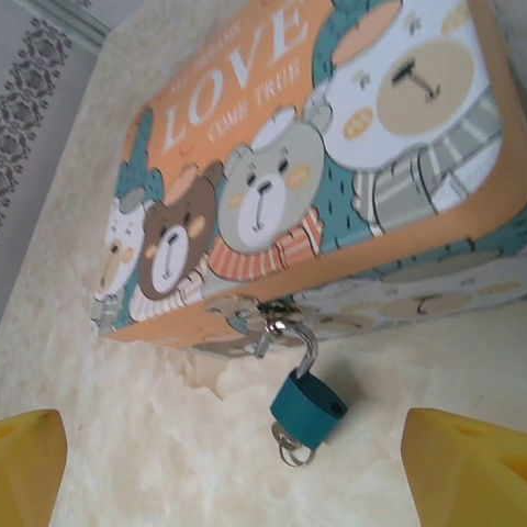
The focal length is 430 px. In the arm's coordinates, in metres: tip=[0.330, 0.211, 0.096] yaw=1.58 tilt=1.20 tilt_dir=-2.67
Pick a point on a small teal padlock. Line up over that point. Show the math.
Small teal padlock: at (307, 406)
Spot straight below the gripper: (424, 460)
Gap right in the picture: about -0.028 m
Gap up in the picture: about 0.019 m
Picture right, in the arm's axes = (cos(yaw), sin(yaw)) = (cos(1.58), sin(1.58)) = (-0.009, 1.000)
Picture up, in the arm's axes = (-sin(yaw), cos(yaw)) = (-1.000, -0.009)
Move = gap right * picture right + gap up * picture up = -0.028 * (-0.009, 1.000) + 0.019 * (-1.000, -0.009) = (-0.019, -0.028) m
Goal = tip + move = (0.330, 0.211) + (-0.019, -0.028) = (0.311, 0.183) m
Distance to move = sqrt((-0.019)^2 + (-0.028)^2) = 0.034 m
Lined up already (within 0.02 m)? 0.034 >= 0.02, so no
